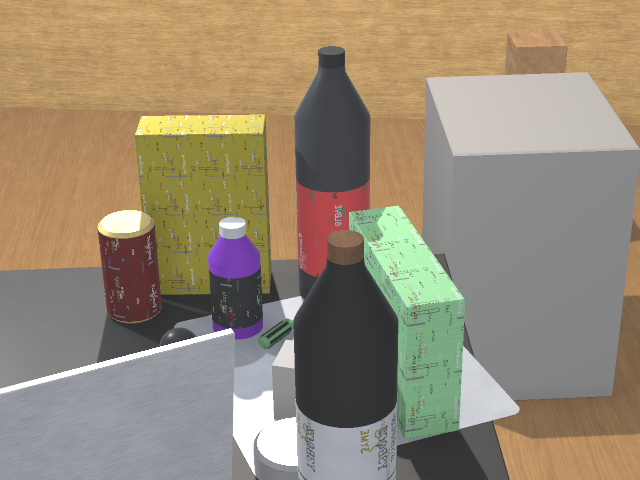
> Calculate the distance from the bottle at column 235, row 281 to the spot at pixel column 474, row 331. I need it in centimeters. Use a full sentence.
The bottle at column 235, row 281 and the spot at pixel column 474, row 331 are 149cm apart.
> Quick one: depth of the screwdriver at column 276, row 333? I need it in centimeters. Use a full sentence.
The camera is separated from the screwdriver at column 276, row 333 by 143cm.
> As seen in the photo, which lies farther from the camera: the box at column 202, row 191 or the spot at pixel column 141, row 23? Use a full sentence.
Of the box at column 202, row 191 and the spot at pixel column 141, row 23, the camera is farther from the spot at pixel column 141, row 23.
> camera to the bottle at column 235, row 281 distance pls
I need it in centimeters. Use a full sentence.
The camera is separated from the bottle at column 235, row 281 by 141cm.
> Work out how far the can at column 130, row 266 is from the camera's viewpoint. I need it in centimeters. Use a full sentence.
The can at column 130, row 266 has a depth from the camera of 144cm.
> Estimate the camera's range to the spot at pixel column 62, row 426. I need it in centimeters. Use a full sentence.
The estimated depth of the spot at pixel column 62, row 426 from the camera is 103cm.
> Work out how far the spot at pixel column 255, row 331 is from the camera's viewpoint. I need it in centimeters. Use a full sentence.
Along the camera's viewing axis, the spot at pixel column 255, row 331 is 145cm out.
